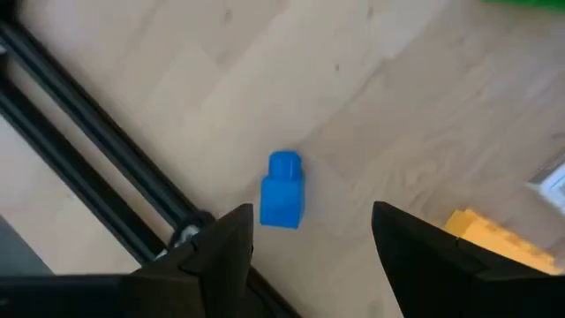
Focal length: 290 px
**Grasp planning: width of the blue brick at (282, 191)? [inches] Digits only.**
1.4

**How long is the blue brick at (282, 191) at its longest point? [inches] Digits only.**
2.4

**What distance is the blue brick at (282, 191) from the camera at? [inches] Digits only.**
8.9

